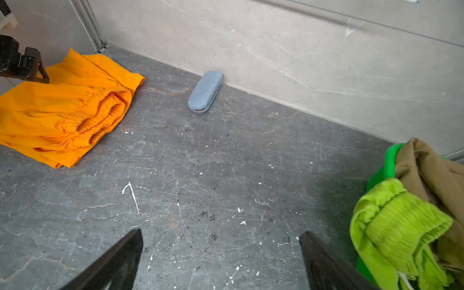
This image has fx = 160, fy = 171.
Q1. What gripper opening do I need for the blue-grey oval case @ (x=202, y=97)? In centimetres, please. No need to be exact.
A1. Maybe 6 cm.

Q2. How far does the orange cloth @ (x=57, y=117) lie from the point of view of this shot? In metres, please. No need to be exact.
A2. Estimated at 0.35 m.

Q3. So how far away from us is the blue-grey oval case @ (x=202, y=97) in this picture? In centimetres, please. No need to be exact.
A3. Roughly 45 cm from the viewpoint.

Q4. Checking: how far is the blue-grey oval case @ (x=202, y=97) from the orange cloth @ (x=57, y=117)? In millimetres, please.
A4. ~324 mm

